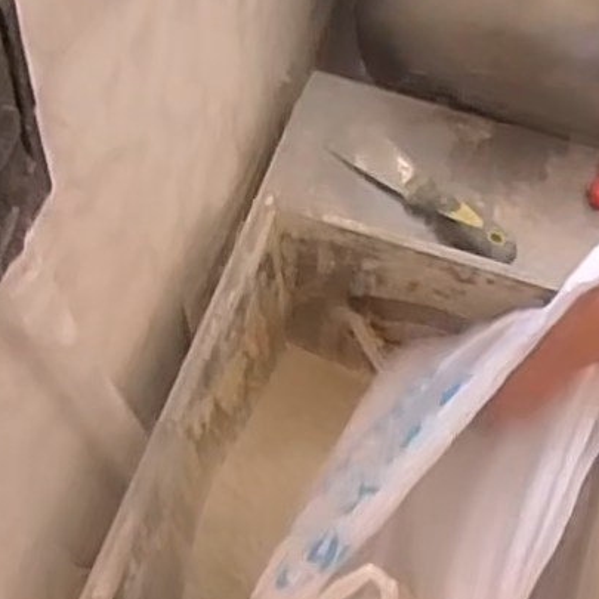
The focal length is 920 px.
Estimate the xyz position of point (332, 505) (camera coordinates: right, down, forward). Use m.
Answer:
(0.020, 0.126, 0.554)

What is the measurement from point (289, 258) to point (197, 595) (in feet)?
1.04

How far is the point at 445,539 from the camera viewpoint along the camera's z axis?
26.45 inches

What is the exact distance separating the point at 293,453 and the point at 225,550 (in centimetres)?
11.5

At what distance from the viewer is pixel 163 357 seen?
0.80m

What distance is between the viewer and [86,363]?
58.9 centimetres

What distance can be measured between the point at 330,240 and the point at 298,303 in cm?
14.0

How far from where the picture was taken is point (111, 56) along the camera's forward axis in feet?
1.78

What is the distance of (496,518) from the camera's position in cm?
67.6

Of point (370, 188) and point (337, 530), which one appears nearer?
point (337, 530)

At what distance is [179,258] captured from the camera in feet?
2.51

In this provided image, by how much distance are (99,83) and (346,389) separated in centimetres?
48.2

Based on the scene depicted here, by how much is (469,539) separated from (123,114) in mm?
385

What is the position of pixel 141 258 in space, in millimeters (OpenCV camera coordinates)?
(-115, -29, 680)

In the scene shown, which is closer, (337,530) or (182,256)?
(337,530)

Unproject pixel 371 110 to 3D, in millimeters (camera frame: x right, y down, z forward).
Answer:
(67, -170, 865)

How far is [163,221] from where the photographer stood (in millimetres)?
695

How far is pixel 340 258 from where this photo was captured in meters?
0.78

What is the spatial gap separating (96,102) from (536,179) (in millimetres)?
425

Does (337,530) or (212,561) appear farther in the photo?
(212,561)

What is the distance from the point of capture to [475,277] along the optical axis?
738mm
